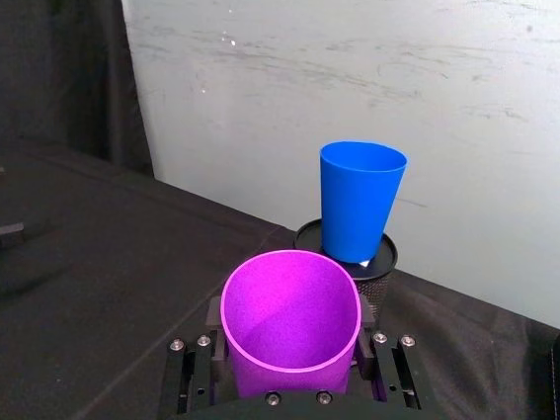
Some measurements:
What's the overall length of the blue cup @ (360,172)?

0.097 meters

